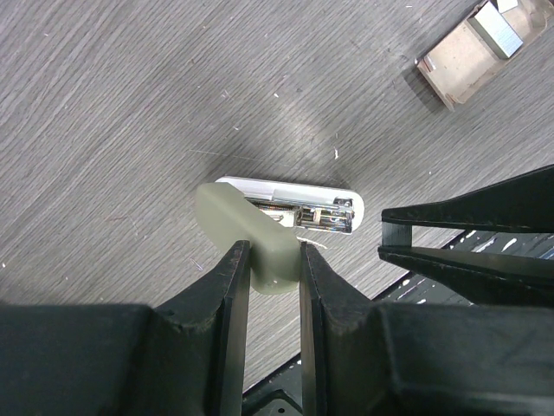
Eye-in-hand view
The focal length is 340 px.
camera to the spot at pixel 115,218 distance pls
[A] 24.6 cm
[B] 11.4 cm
A
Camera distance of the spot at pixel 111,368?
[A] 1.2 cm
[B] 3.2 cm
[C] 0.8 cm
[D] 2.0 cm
B
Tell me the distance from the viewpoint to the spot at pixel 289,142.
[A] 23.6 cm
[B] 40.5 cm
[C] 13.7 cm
A
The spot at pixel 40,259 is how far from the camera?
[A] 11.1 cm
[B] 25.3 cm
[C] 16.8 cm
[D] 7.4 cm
B
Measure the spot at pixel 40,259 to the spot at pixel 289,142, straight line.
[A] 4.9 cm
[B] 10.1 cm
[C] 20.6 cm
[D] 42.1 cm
C
